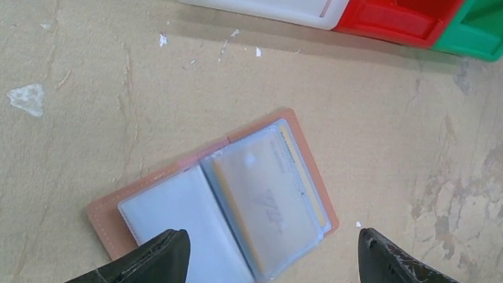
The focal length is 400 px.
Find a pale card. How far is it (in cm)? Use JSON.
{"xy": [270, 201], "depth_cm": 27.5}
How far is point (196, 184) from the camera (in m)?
0.25
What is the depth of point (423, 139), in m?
0.40
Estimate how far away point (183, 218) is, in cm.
23.7
